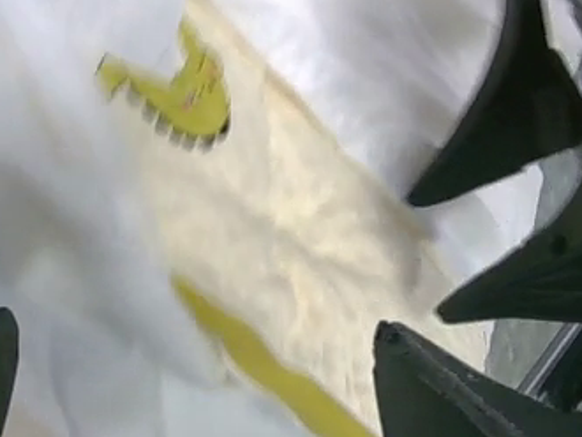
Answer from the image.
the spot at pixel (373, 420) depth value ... 34.2 cm
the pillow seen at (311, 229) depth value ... 31.7 cm
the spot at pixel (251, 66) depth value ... 29.0 cm
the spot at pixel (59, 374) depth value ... 31.3 cm
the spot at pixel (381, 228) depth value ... 35.0 cm
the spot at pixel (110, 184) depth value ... 24.5 cm
